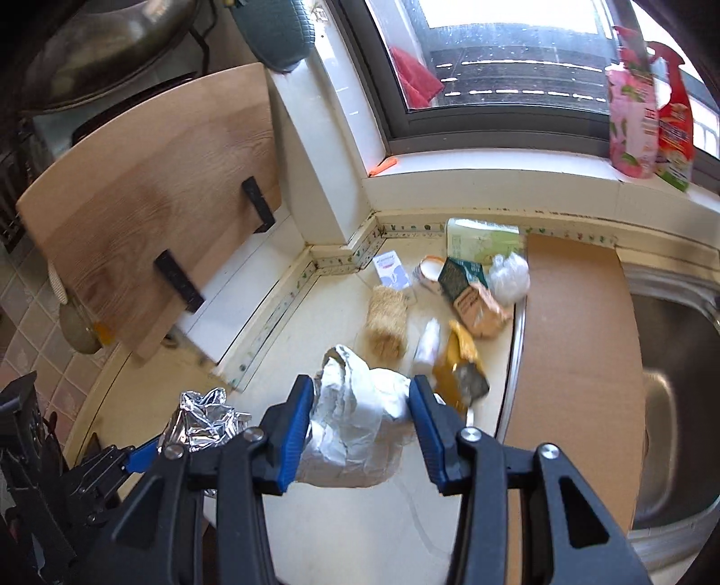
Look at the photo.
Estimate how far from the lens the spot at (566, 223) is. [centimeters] 33.1
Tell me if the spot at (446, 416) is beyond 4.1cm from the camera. yep
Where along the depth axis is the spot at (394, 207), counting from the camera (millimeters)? 472
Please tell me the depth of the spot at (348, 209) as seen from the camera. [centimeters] 43.7
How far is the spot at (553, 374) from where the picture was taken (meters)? 0.227
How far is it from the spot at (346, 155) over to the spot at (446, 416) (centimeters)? 43.8
